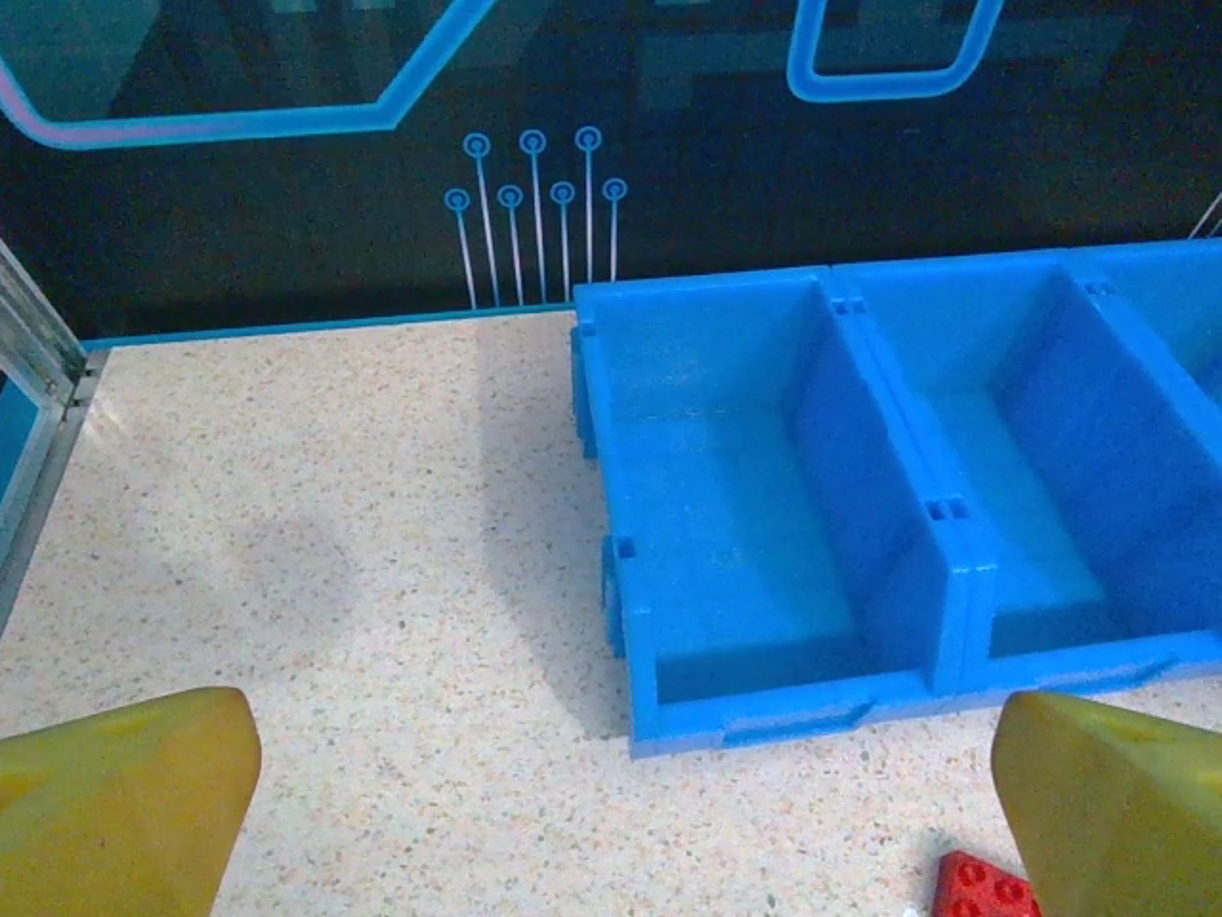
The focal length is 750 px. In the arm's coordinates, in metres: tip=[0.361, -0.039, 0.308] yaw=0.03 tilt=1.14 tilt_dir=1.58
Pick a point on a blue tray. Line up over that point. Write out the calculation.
Blue tray: at (913, 488)
Going straight down, the gripper lands: below the picture
Gap right in the picture ≈ 0.141 m
Gap up in the picture ≈ 0.171 m
Picture right, in the arm's axes = (cos(yaw), sin(yaw)) = (cos(0.03), sin(0.03)) = (1.000, 0.030)
Picture up, in the arm's axes = (-sin(yaw), cos(yaw)) = (-0.030, 1.000)
Move = gap right × picture right + gap up × picture up = 0.141 × (1.000, 0.030) + 0.171 × (-0.030, 1.000) = (0.136, 0.175) m
New position = tip + move = (0.361, -0.039) + (0.136, 0.175) = (0.497, 0.136) m
Length of the move = √(0.136² + 0.175²) = 0.222 m
Lined up already (within 0.02 m)? 0.222 ≥ 0.02, so no
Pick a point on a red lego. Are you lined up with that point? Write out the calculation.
Red lego: at (974, 889)
Going straight down, the gripper lands: below the picture
Gap right in the picture ≈ 0.169 m
Gap up in the picture ≈ 0.024 m
Picture right, in the arm's axes = (cos(yaw), sin(yaw)) = (cos(0.03), sin(0.03)) = (1.000, 0.030)
Picture up, in the arm's axes = (-sin(yaw), cos(yaw)) = (-0.030, 1.000)
Move = gap right × picture right + gap up × picture up = 0.169 × (1.000, 0.030) + 0.024 × (-0.030, 1.000) = (0.168, 0.029) m
New position = tip + move = (0.361, -0.039) + (0.168, 0.029) = (0.529, -0.010) m
Length of the move = √(0.168² + 0.029²) = 0.170 m
Lined up (within 0.02 m)? 0.170 ≥ 0.02, so no
